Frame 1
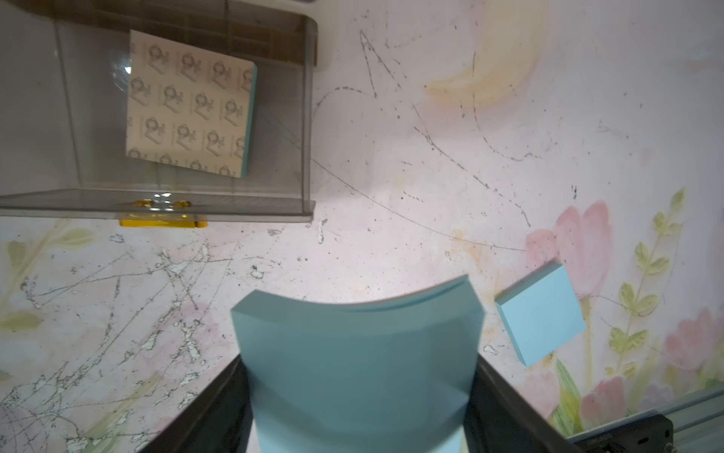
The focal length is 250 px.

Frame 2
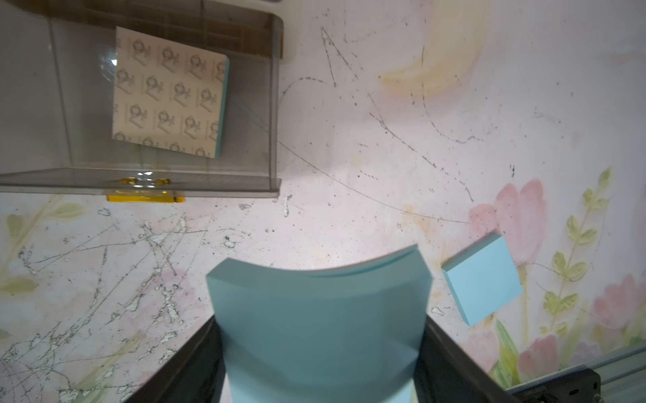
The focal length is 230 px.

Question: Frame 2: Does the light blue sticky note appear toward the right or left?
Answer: Right

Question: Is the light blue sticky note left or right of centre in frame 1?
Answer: Right

